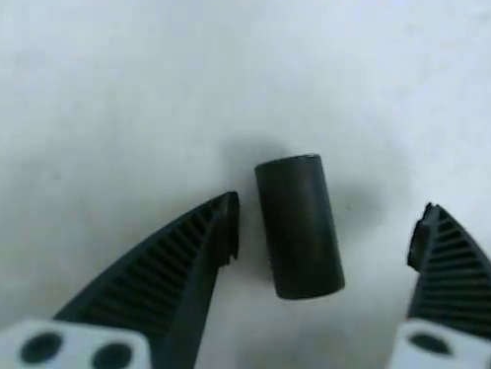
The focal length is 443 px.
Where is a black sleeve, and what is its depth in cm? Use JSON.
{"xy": [300, 226], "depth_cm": 13.4}
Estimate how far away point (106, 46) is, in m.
0.15
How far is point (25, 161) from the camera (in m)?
0.14
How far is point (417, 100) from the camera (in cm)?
17.1
